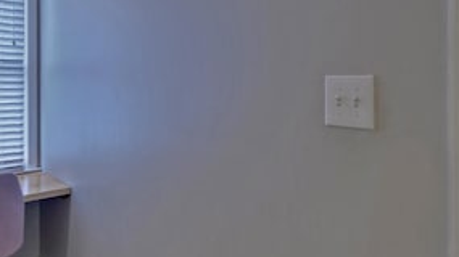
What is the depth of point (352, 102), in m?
0.99
